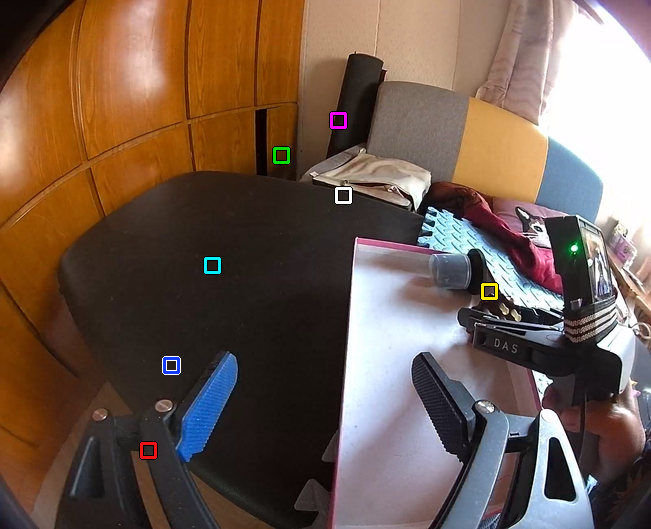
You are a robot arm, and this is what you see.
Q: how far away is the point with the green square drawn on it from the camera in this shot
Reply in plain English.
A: 1194 mm or so.
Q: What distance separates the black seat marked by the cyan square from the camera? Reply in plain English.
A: It's about 327 mm away.
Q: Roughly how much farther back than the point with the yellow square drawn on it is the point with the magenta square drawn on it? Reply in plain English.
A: The point with the magenta square drawn on it is 712 mm farther back.
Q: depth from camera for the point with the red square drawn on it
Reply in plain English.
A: The point with the red square drawn on it sits about 45 mm away.
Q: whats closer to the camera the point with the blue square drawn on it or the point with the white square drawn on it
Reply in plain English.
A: The point with the blue square drawn on it.
